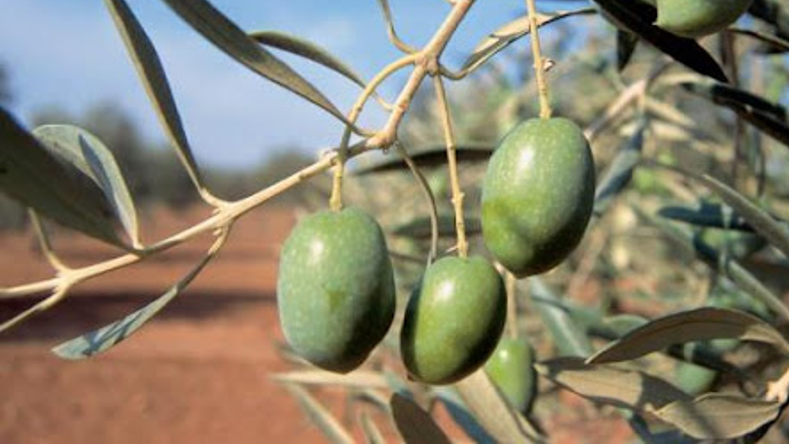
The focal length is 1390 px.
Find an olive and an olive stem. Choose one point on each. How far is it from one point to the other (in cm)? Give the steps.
Olive: pixel (335, 287), depth ≈ 20.9 cm
Olive stem: pixel (453, 168), depth ≈ 22.2 cm
Offset across the image ≈ 2.5 cm
Depth offset = 22.2 − 20.9 = 1.3 cm
Straight-line distance = √(offset across the image² + depth offset²) = √(2.5² + 1.3²) = 2.8 cm
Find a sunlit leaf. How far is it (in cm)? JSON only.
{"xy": [148, 70], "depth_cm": 22.1}
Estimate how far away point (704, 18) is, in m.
0.221
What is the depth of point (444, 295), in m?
0.220
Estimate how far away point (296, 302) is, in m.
0.213
